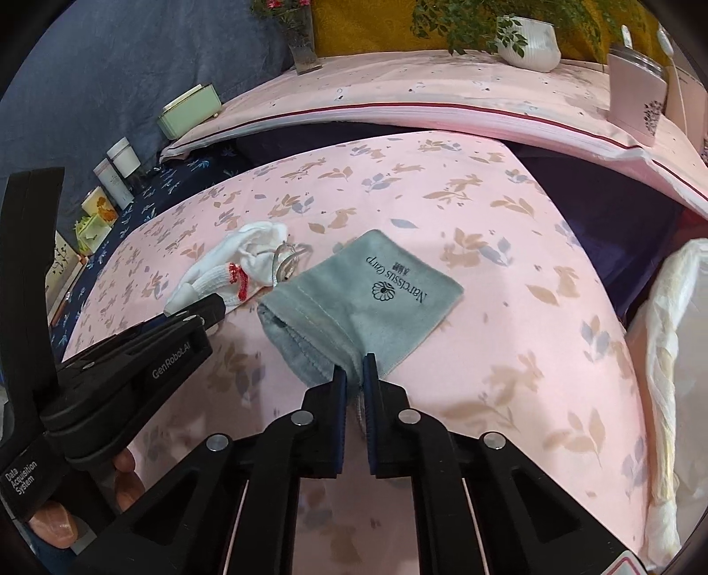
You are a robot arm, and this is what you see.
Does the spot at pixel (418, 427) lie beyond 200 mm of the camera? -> no
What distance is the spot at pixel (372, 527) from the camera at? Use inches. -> Close to 3.4 in.
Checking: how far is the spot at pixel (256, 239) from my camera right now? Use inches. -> 7.1 in, roughly.
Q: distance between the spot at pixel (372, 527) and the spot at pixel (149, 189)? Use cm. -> Somewhere around 91.6 cm.
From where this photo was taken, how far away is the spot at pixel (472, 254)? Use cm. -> 15.2 cm.
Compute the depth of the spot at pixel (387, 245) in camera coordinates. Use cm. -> It's about 16.8 cm away.
